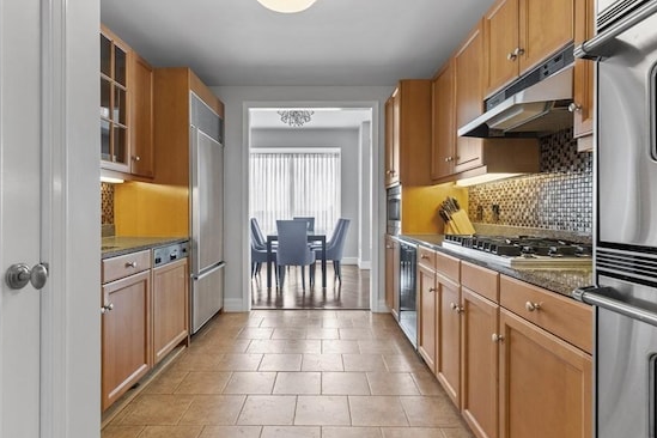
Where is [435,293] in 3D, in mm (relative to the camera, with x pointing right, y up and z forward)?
(620, -436, 2354)

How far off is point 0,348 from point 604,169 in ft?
4.37

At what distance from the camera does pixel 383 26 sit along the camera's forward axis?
294 centimetres

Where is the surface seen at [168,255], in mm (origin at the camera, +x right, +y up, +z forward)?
(-1118, -254, 2739)

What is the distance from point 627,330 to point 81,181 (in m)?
1.31

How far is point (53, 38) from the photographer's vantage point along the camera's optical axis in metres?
0.89

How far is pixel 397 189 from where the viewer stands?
12.1 ft

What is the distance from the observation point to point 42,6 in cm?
86

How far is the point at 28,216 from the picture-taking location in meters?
0.83

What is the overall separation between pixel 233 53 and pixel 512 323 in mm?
3027

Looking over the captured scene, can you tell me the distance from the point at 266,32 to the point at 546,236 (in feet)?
7.83

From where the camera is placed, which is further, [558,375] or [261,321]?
[261,321]

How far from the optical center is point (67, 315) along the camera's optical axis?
933 mm

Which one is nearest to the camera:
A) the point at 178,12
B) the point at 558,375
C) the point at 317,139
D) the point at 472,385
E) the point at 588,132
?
the point at 558,375

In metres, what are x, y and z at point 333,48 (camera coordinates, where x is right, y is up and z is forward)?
(0.04, 1.41, 3.29)

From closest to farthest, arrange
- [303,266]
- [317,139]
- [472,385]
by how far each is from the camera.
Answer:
[472,385] < [303,266] < [317,139]

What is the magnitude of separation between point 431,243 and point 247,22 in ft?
6.63

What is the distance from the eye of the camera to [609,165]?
919 mm

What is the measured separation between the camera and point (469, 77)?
2.61m

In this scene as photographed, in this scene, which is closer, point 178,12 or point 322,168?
point 178,12

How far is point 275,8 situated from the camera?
7.01 feet

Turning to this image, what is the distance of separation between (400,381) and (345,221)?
11.3 ft

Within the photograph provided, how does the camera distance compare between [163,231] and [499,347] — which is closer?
[499,347]
